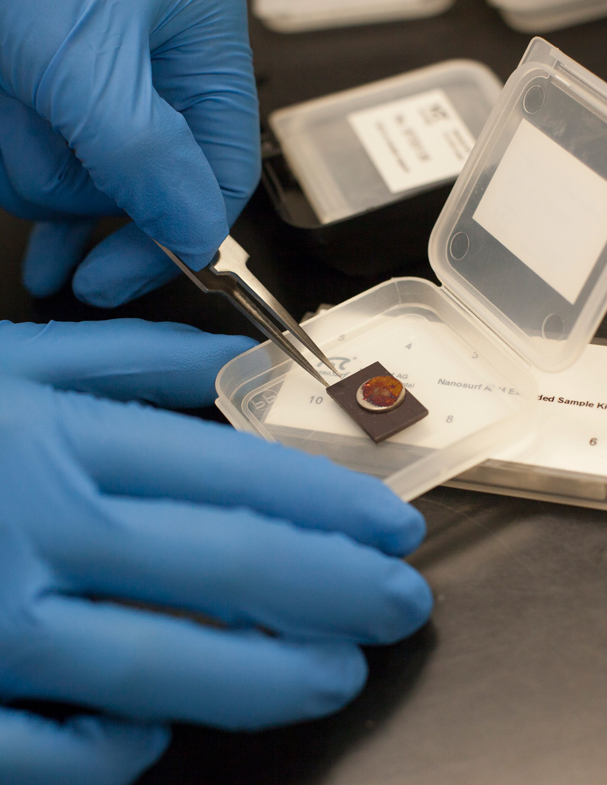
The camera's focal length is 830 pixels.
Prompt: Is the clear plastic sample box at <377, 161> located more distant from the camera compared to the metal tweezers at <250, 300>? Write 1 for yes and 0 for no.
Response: 1

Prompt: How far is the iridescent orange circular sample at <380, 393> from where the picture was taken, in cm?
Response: 17.4 cm

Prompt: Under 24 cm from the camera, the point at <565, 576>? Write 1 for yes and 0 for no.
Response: 1

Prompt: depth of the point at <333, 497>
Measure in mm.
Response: 156 mm

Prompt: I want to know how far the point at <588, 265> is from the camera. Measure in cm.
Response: 15.9 cm

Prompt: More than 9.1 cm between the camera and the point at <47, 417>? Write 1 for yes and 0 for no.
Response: 1

